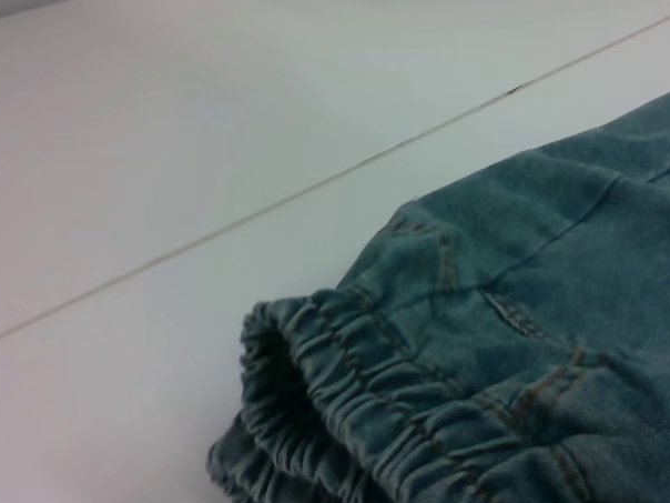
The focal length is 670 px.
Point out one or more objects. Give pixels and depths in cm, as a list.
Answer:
- gathered waist [361, 412]: 23.4 cm

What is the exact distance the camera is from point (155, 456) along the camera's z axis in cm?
25.0

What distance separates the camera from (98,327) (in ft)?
1.024

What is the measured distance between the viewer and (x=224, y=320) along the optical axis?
0.308 meters

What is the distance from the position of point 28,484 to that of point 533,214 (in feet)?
0.811

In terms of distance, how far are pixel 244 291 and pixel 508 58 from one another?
0.327m

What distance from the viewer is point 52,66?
613mm

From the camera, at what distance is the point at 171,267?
0.345 meters

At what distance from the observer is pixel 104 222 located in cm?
38.6

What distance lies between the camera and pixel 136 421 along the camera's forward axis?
0.264m

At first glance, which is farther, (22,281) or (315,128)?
(315,128)

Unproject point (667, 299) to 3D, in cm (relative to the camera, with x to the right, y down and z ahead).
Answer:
(14.1, 2.0, 29.0)

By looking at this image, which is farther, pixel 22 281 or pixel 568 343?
pixel 22 281

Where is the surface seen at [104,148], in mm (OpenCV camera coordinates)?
(-157, -71, 466)

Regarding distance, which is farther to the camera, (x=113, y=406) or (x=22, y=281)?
(x=22, y=281)

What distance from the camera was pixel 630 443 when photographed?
0.730ft

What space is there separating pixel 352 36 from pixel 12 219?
0.341 meters

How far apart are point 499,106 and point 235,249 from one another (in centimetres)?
22.3
